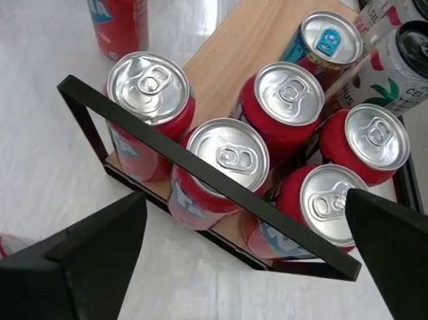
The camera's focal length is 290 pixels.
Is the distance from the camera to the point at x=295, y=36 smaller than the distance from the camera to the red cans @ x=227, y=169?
Nope
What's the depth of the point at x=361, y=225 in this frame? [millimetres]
It's roughly 98 mm from the lens.
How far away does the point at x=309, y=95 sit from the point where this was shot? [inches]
8.4 in or so.
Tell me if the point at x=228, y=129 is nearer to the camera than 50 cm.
Yep
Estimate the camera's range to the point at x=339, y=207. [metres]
Somewhere near 0.187 m.
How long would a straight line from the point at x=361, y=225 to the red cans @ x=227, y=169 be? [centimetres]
About 9.5 cm, straight-line.
